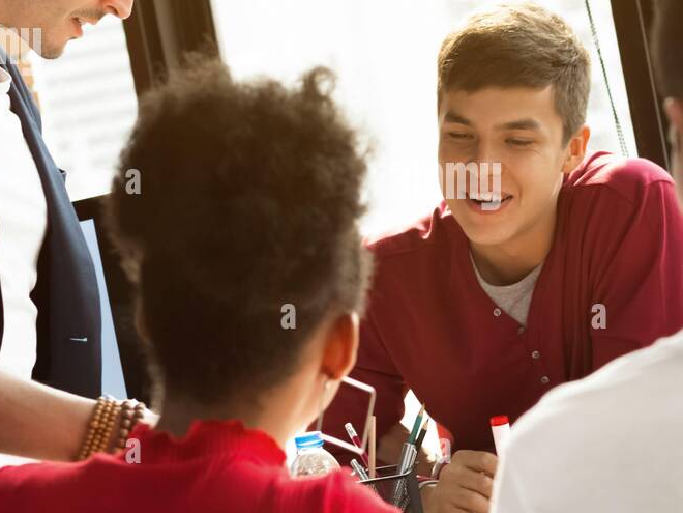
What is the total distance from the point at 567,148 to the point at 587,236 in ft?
0.55

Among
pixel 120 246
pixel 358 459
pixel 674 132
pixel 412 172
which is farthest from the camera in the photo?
pixel 412 172

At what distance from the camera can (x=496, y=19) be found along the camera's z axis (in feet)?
7.04

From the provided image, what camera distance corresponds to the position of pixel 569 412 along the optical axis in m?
0.90

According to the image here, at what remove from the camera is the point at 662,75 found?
38.9 inches

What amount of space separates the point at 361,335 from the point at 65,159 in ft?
6.36

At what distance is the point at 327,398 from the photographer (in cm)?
122

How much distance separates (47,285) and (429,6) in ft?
5.70

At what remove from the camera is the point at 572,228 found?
2118 millimetres

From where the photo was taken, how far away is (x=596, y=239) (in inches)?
82.5

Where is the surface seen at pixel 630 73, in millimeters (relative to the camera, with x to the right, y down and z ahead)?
(646, -410, 2832)

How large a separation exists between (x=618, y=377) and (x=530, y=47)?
50.3 inches

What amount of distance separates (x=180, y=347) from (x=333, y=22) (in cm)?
253

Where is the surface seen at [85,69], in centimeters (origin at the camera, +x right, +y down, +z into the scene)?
(-76, -55, 387)

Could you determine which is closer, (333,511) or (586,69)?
(333,511)

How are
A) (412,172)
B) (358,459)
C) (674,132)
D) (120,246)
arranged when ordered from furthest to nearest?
(412,172), (358,459), (120,246), (674,132)

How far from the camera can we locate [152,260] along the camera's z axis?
1.11 meters

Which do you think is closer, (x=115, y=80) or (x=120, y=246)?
(x=120, y=246)

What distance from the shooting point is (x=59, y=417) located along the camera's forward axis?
4.79ft

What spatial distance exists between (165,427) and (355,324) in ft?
0.64

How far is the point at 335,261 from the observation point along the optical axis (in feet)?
3.73

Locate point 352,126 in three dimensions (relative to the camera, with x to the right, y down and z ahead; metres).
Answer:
(0.01, -0.12, 1.17)

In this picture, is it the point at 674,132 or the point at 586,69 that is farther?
the point at 586,69
